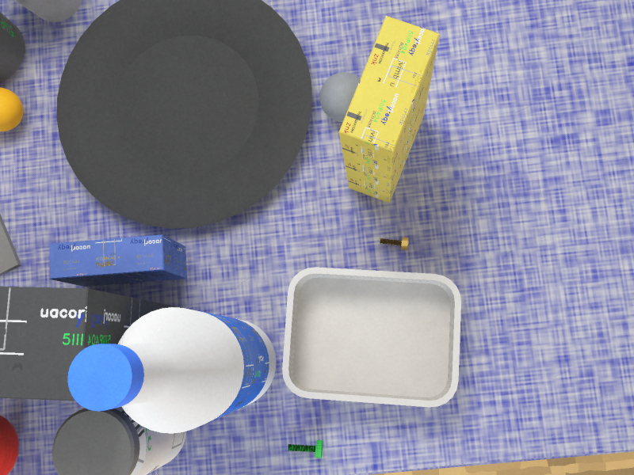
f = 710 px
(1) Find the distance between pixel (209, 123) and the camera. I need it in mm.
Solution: It's roughly 651 mm from the lens.
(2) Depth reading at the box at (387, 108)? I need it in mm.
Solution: The camera is 468 mm from the box at (387, 108).
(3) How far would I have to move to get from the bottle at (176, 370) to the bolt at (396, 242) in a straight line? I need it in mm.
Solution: Around 279 mm, point to point.
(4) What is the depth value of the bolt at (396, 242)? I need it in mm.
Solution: It's about 616 mm away.
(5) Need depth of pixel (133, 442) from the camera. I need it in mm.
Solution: Depth: 487 mm.
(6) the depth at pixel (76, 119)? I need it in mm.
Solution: Somewhere near 653 mm.
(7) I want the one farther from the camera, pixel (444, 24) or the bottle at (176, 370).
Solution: Pixel (444, 24), I'd say.
